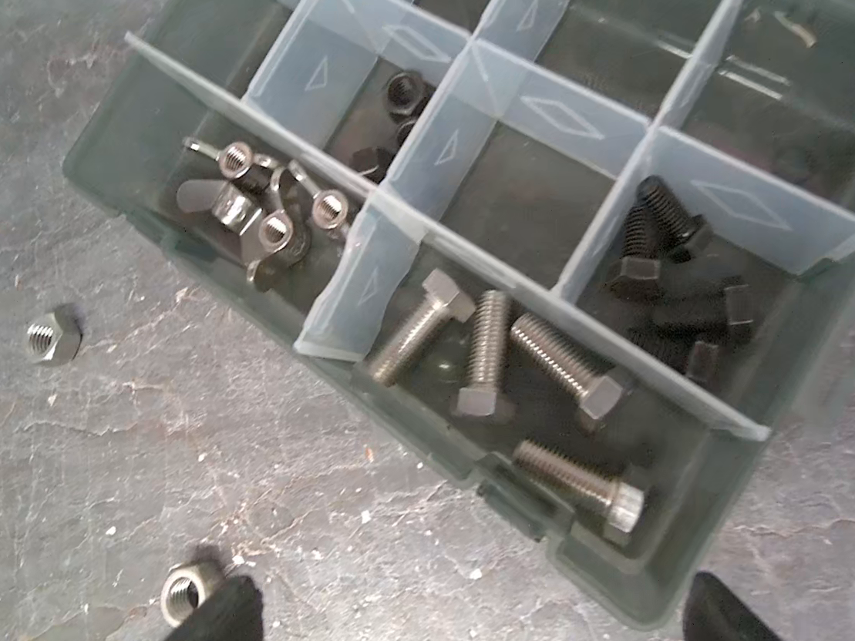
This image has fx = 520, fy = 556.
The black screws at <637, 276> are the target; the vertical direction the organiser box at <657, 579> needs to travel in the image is up.
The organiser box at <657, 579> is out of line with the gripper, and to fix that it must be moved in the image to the left.
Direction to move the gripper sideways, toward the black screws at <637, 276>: right.
